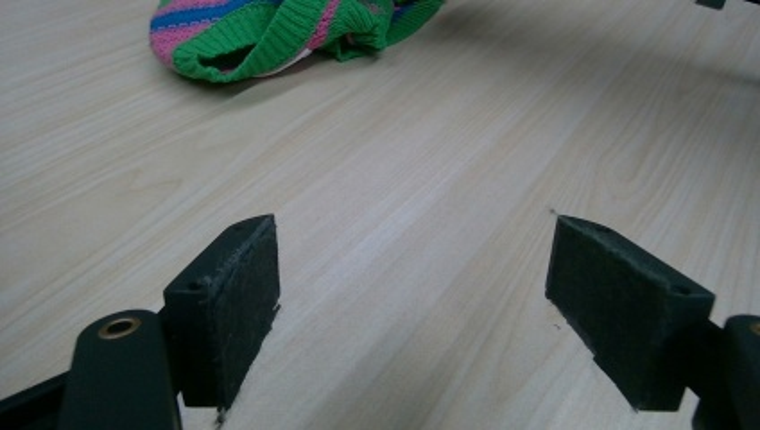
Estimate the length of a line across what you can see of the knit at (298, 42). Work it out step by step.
Physical size ≈ 15.7 cm
Edges: (149, 42), (398, 42)
Size in pixels = 398 - 149 = 249 px
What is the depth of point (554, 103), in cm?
23.8
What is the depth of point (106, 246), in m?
0.163
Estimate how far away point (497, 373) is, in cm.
13.7
